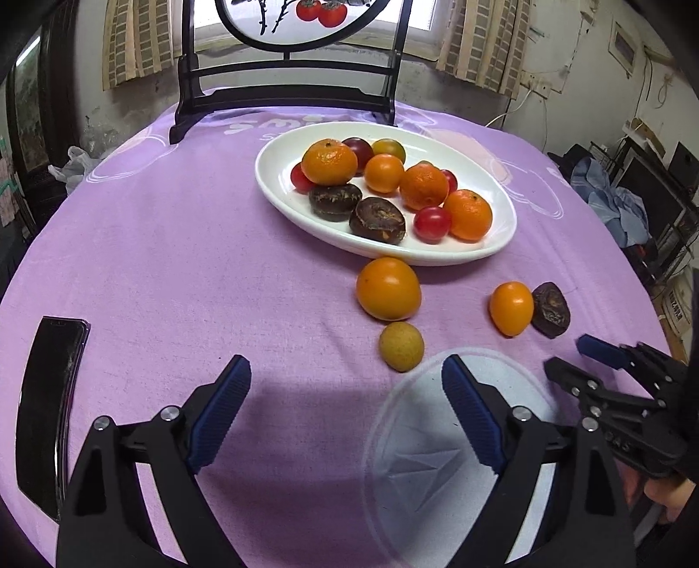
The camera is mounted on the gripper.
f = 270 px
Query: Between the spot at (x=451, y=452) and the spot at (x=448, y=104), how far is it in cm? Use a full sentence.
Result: A string stretched from the spot at (x=448, y=104) to the spot at (x=451, y=452) would measure 118.2cm.
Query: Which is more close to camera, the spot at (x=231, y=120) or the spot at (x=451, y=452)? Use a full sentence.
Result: Of the spot at (x=451, y=452) and the spot at (x=231, y=120), the one nearer the lens is the spot at (x=451, y=452).
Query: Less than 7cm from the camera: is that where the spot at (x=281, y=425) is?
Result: No.
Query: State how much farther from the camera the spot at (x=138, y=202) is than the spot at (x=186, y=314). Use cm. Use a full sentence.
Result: The extra depth of the spot at (x=138, y=202) over the spot at (x=186, y=314) is 5.7cm.
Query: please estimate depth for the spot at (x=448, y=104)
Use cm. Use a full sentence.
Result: From where the picture was taken, the spot at (x=448, y=104) is about 86.0cm away.
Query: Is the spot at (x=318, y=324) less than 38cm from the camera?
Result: Yes.
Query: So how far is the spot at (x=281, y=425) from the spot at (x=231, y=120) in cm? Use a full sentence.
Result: The estimated distance from the spot at (x=231, y=120) to the spot at (x=281, y=425) is 45.2cm.
